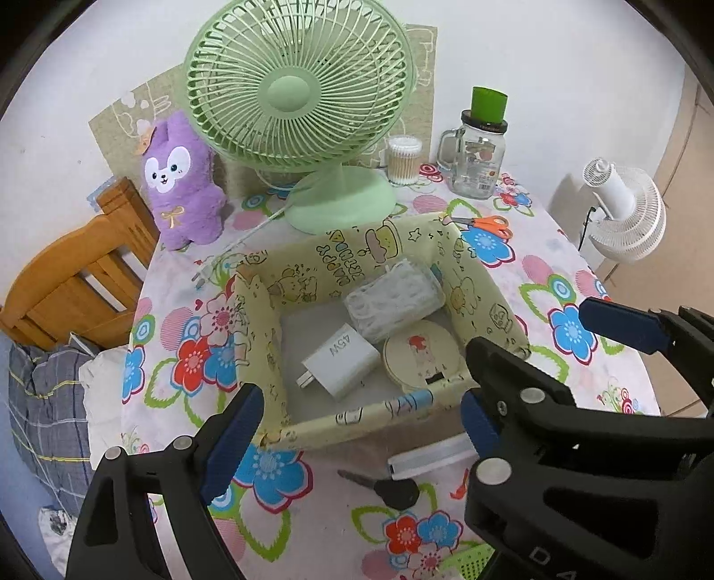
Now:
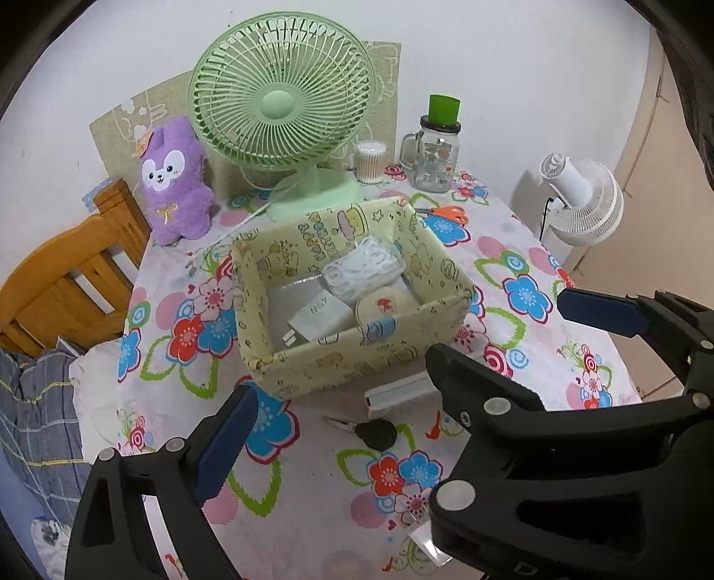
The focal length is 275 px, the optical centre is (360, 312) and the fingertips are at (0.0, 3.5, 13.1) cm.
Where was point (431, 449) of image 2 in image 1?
[454, 509]
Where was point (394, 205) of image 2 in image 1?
[434, 223]
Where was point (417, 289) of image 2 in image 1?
[457, 329]
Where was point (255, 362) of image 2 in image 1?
[259, 438]
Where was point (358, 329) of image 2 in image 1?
[386, 404]
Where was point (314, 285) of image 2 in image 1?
[335, 316]
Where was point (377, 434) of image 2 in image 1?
[397, 492]
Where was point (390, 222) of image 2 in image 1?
[428, 242]
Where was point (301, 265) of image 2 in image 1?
[321, 291]
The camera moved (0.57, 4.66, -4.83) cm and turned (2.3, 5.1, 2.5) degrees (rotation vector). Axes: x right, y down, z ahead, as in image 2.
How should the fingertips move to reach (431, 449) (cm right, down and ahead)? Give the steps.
Match in image 1: (454, 509)
Lens distortion: too large to triangulate
Depth by eye ≈ 23.4 cm
Right of the camera ≈ 6.8 cm
Down from the camera ≈ 13.1 cm
From the fingertips = (right, down, depth) - fingertips = (6.8, 13.1, 23.4) - (0.0, 3.5, 13.1) = (6.8, 9.6, 10.3) cm
Between the fingers? no
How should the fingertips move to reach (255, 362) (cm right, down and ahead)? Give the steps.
Match in image 1: (259, 438)
Lens distortion: too large to triangulate
Depth by eye ≈ 17.8 cm
Right of the camera ≈ -7.3 cm
Down from the camera ≈ 3.5 cm
From the fingertips = (right, down, depth) - fingertips = (-7.3, 3.5, 17.8) - (0.0, 3.5, 13.1) = (-7.3, 0.0, 4.7) cm
Between the fingers? no
